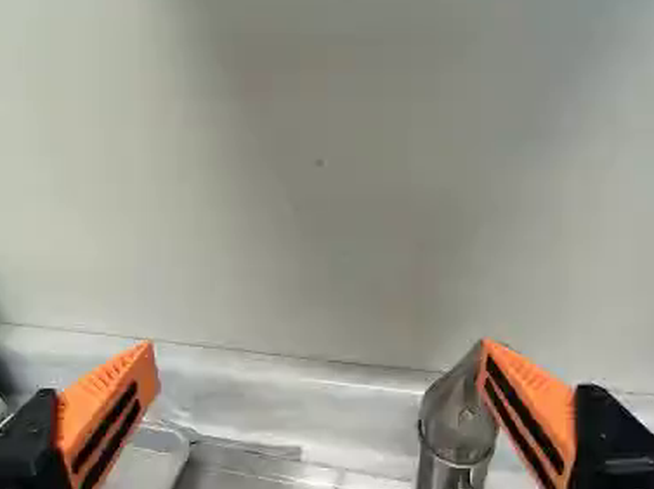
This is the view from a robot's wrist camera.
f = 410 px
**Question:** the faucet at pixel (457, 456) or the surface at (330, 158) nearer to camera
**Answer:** faucet at pixel (457, 456)

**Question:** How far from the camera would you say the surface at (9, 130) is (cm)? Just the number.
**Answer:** 33.4

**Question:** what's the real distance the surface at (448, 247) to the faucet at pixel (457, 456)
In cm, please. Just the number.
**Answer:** 14.4

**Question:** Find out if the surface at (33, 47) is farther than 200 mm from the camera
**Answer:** Yes

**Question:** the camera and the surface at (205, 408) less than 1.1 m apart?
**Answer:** Yes

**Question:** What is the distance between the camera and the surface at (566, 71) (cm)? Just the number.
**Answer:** 24.1

